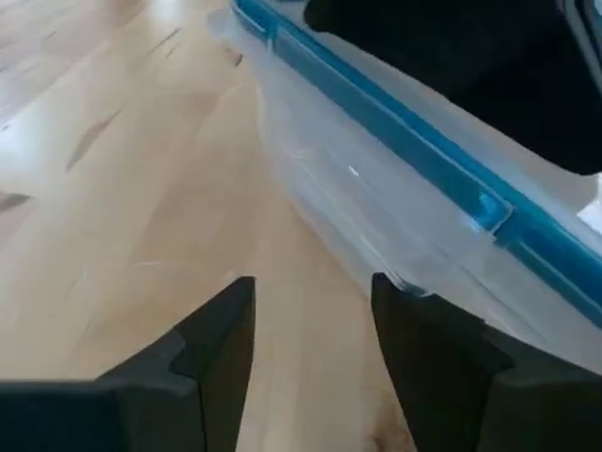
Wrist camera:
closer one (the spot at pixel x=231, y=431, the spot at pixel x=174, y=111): spot at pixel x=231, y=431
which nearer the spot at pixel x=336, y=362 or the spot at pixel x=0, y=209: spot at pixel x=336, y=362
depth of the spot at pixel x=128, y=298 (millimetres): 153
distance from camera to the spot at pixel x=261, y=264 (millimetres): 175
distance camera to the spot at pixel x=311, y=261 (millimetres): 176
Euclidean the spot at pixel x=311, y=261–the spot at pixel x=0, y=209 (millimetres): 141
